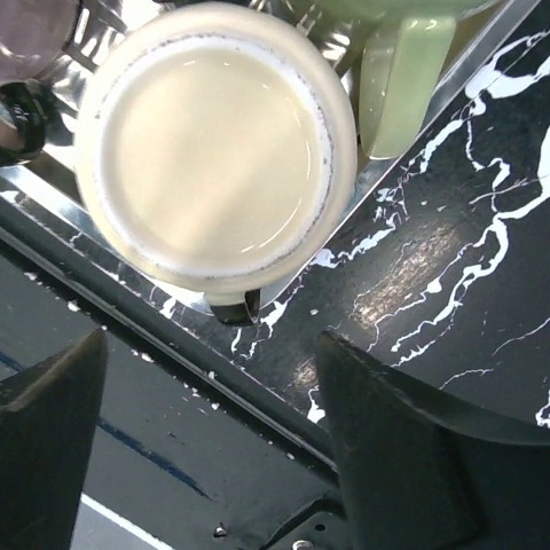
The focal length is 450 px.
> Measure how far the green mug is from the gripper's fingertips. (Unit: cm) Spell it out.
Ten centimetres.
